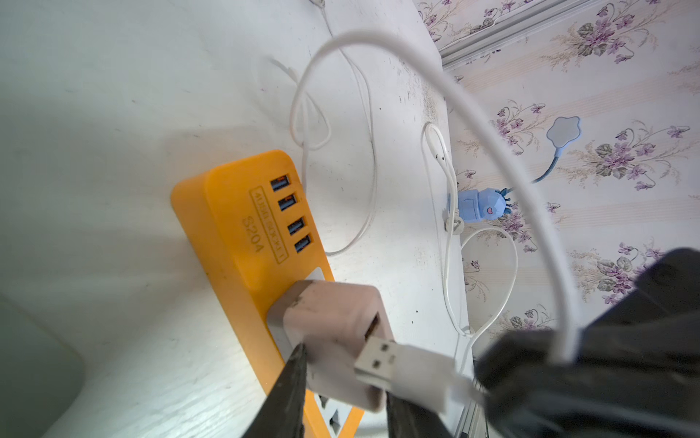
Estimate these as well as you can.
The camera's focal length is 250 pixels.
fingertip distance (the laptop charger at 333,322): 2 cm
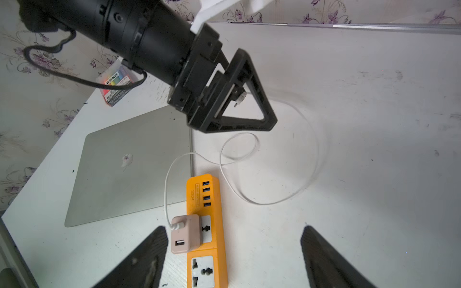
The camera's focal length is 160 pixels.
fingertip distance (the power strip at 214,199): 18 cm
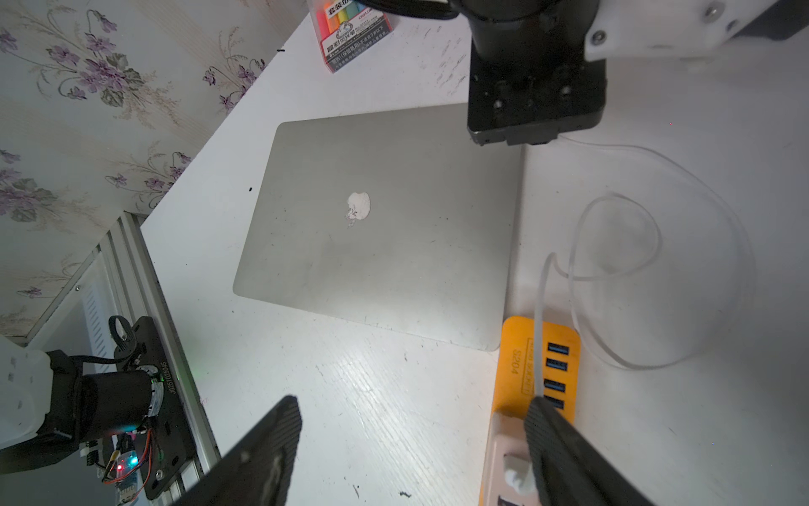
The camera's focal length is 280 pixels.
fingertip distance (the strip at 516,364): 13 cm
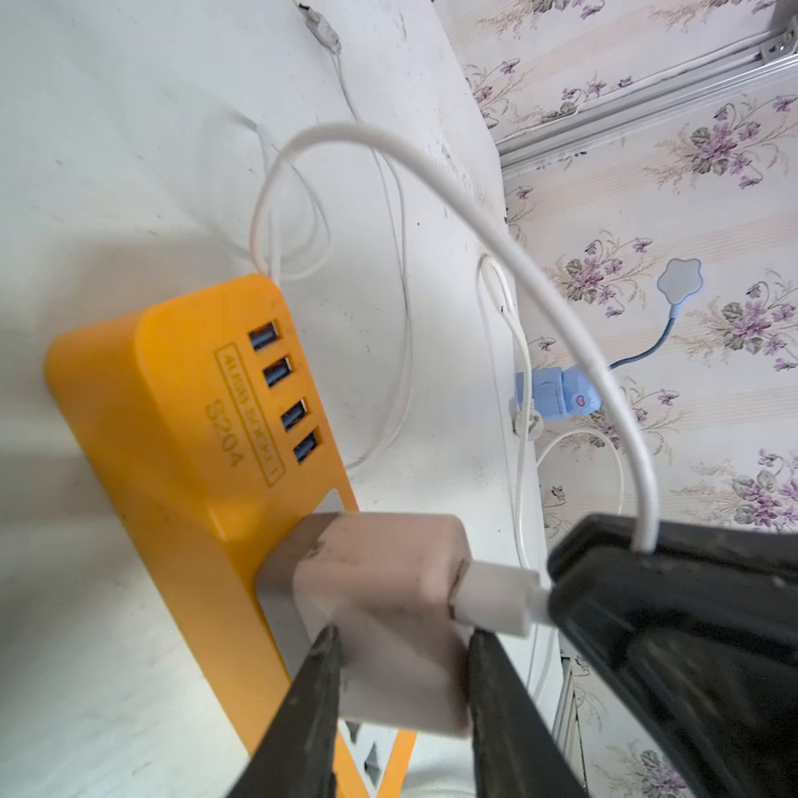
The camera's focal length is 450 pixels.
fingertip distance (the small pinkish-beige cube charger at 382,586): 2 cm
